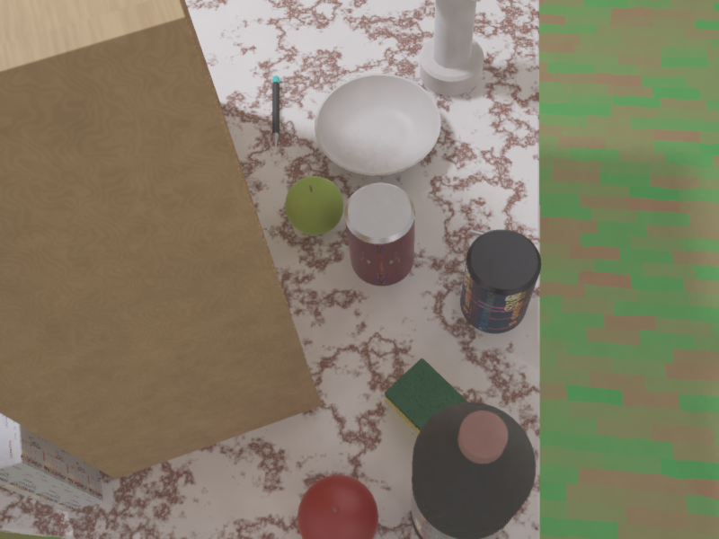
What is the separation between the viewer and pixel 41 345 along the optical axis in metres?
0.494

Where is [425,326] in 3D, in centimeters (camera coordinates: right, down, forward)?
(7.4, 6.4, 83.6)

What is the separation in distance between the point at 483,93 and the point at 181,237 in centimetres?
63.5

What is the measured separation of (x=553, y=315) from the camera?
154.7cm

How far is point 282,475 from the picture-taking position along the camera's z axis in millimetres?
771

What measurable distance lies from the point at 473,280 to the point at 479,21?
18.19 inches

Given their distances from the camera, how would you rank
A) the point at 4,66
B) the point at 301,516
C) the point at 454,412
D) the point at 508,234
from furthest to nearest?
the point at 508,234 > the point at 301,516 > the point at 454,412 > the point at 4,66

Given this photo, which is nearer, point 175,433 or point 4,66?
point 4,66

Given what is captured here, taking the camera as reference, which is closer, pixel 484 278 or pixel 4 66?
pixel 4 66

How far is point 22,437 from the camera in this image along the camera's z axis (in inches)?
24.41

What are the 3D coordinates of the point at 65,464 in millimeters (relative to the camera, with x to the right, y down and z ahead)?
(-273, 181, 695)

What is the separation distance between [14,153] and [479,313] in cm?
54.2

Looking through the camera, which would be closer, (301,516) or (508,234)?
(301,516)

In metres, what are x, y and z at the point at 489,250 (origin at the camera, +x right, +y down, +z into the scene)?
(0.130, -0.019, 0.751)

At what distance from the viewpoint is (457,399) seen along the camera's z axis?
2.522ft

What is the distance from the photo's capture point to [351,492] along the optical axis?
0.695 metres

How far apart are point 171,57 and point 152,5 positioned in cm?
2.2

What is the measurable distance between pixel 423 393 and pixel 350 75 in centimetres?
45.9

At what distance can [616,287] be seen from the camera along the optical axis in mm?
1567

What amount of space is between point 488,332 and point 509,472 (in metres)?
0.335

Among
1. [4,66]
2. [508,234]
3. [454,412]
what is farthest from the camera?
[508,234]

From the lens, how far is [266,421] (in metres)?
0.785

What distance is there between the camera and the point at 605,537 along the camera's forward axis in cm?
134.9
